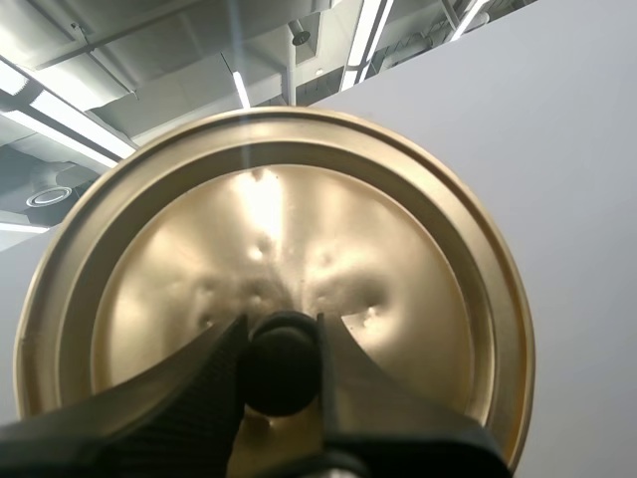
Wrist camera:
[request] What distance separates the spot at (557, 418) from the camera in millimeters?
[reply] Depth: 283 millimetres.
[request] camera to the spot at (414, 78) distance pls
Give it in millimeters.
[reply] Its depth is about 322 millimetres.
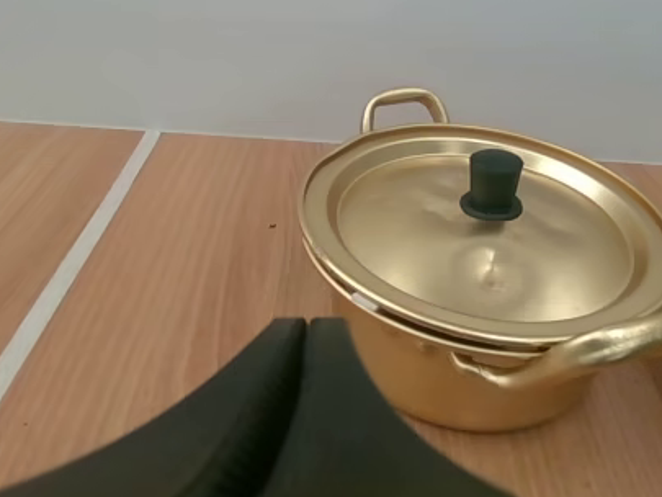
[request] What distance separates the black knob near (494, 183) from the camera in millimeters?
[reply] Depth: 269 millimetres.
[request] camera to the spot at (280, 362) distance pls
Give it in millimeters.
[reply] Its depth is about 104 millimetres.
